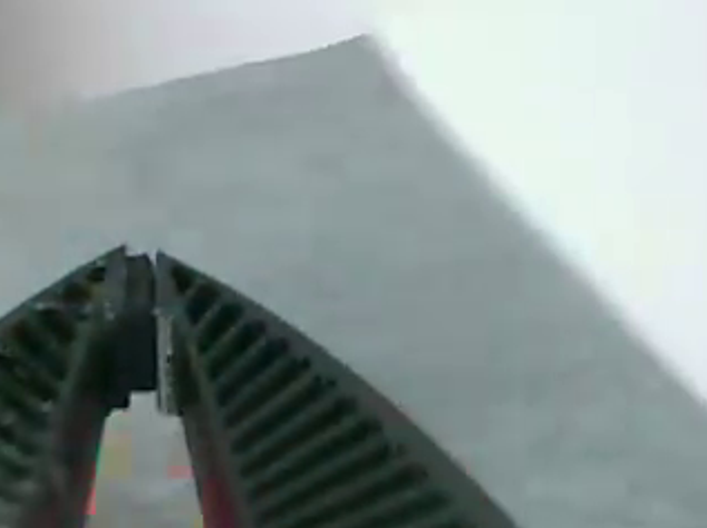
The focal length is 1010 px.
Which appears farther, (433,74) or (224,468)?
(433,74)

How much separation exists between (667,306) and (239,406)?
1.168ft

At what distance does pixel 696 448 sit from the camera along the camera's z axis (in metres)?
0.41

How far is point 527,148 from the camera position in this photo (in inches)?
18.31

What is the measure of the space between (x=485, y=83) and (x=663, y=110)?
91 mm

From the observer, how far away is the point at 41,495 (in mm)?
92

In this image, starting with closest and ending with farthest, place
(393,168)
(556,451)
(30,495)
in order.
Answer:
(30,495) → (556,451) → (393,168)

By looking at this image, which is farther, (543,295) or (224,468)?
(543,295)

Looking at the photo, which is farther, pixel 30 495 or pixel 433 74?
pixel 433 74

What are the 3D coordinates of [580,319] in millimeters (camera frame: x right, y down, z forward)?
(93, 22, 443)

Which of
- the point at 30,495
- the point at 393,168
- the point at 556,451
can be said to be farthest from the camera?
the point at 393,168

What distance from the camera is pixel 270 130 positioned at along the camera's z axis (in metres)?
0.48

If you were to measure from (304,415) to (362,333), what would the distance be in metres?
0.31

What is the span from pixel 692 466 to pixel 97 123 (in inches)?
11.10

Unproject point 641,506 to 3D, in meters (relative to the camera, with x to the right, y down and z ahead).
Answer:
(0.100, 0.085, 0.389)

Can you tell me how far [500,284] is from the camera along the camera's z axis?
0.45 meters

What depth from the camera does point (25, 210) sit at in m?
0.41

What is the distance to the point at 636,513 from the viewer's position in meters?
0.39

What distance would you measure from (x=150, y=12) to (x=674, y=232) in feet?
1.35

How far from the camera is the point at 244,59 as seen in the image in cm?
61.6

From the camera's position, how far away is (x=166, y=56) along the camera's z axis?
69.0 centimetres

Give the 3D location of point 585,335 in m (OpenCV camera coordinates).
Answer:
(0.094, 0.028, 0.437)

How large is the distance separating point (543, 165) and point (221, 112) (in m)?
0.15
